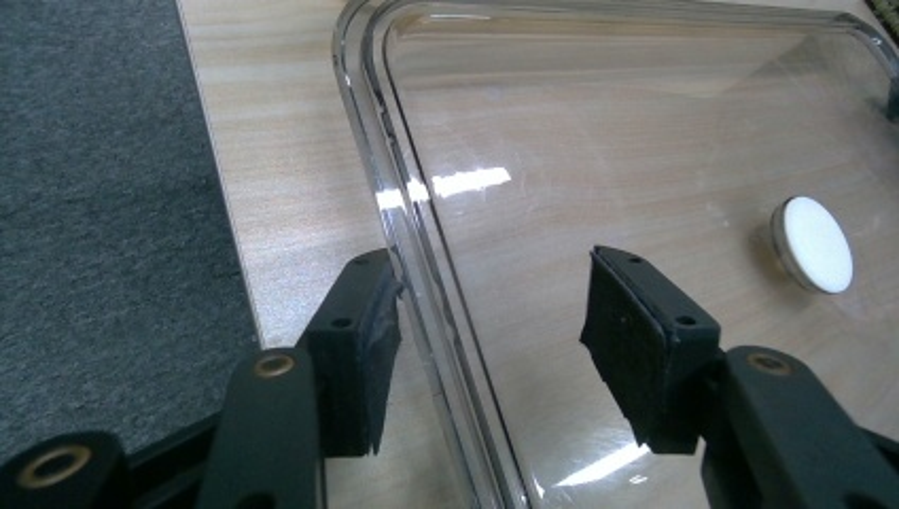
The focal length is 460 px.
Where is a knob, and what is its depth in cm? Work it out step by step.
Position in the image: (811, 244)
Endpoints: (788, 201), (835, 294)
Span in the image = sqrt((835 - 788)**2 + (294 - 201)**2) = 104 px
Physical span ~ 3.6 cm
Distance from the camera = focal length * physical span / span in the image = 460 * 3.6 / 104 = 15.9 cm
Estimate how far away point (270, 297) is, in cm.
10.0
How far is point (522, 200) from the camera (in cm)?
13.6
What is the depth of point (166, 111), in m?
0.764
